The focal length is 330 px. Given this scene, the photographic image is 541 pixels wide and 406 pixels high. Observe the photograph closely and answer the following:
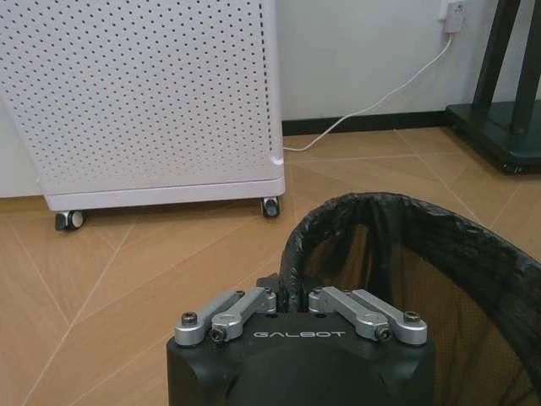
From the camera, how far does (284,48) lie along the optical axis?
108.9 centimetres

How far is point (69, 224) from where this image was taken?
793mm

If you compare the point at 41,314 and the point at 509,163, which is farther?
the point at 509,163

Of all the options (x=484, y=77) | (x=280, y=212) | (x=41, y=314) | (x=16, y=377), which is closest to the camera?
(x=16, y=377)

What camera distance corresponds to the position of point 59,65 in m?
0.614

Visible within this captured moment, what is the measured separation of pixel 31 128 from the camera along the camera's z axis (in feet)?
2.229

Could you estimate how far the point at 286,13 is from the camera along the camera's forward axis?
3.417ft

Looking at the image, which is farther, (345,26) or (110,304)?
(345,26)

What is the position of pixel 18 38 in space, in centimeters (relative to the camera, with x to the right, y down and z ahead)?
(-45.2, -30.5, 58.9)

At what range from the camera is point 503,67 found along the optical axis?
1.124 m

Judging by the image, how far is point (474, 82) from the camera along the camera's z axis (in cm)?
115.1

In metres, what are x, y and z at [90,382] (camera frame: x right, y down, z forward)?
(-0.263, 0.253, 0.481)

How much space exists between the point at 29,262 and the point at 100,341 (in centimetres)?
32.5

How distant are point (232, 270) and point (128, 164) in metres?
0.325

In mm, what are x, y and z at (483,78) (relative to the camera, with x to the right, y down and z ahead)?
(669, -412, 1036)

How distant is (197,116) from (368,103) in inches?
29.52

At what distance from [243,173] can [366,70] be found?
2.239ft

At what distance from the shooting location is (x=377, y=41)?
1.085 m

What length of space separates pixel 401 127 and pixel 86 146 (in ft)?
3.423

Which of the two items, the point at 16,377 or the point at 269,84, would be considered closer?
the point at 16,377

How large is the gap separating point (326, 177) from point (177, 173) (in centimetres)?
43.1

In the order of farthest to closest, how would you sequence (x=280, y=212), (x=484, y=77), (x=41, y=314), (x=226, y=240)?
1. (x=484, y=77)
2. (x=280, y=212)
3. (x=226, y=240)
4. (x=41, y=314)

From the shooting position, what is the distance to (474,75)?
1.140 metres
